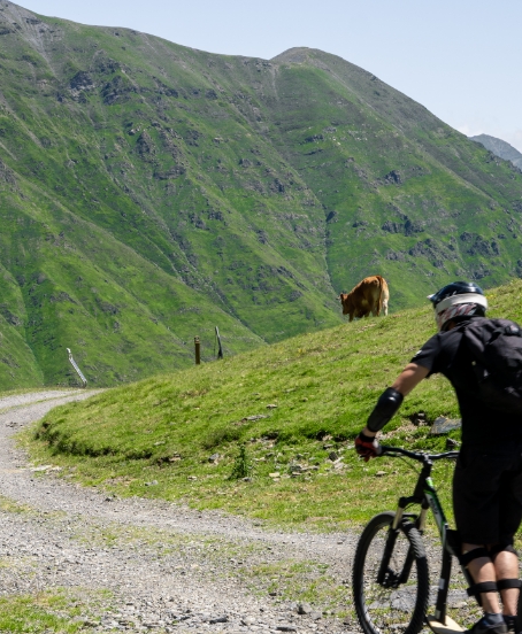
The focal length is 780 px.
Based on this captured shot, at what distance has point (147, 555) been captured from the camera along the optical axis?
15138 mm

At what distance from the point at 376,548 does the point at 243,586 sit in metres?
3.90

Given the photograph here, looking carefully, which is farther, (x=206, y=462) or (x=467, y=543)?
(x=206, y=462)

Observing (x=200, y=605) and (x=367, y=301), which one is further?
(x=367, y=301)

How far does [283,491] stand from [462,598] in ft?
36.9

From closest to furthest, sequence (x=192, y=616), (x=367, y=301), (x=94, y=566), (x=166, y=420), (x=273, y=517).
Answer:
(x=192, y=616) → (x=94, y=566) → (x=273, y=517) → (x=166, y=420) → (x=367, y=301)

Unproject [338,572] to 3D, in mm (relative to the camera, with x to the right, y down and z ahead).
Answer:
(1244, 4099, 12478)

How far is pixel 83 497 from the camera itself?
24.0 metres

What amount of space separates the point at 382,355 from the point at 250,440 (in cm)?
785

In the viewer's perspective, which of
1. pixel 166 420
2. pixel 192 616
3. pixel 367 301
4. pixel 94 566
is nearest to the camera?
pixel 192 616

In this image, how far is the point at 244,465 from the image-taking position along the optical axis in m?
23.3

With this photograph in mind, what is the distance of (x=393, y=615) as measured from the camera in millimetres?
8867

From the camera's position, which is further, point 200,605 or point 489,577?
point 200,605

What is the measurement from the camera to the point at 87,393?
182 feet

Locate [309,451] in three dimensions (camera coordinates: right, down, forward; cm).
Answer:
(150, 414, 2381)

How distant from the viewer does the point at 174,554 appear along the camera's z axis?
15.1 m

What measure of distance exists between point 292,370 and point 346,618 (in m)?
23.8

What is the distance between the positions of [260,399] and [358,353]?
540 cm

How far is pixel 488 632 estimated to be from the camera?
7.36m

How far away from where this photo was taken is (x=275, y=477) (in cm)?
2261

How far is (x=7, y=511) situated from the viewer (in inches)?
850

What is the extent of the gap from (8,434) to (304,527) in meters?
28.1

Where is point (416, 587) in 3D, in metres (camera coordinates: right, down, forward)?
(1.66, 2.88, 8.28)
